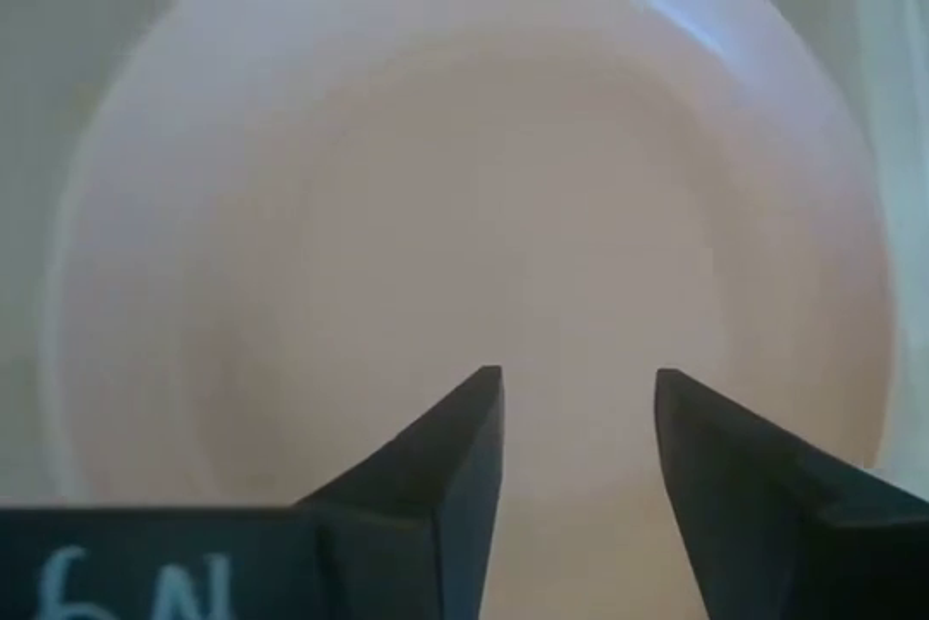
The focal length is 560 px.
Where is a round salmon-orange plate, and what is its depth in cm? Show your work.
Position in the image: (499, 207)
Opposite edges: (50, 310), (892, 310)
Apparent size = 892 − 50 = 842 px
Actual size ≈ 27.0 cm
Depth = focal length × actual size / apparent size = 560 × 27.0 / 842 = 18.0 cm
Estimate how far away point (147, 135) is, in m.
0.140
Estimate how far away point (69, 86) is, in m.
0.152
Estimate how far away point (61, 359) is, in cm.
14.8
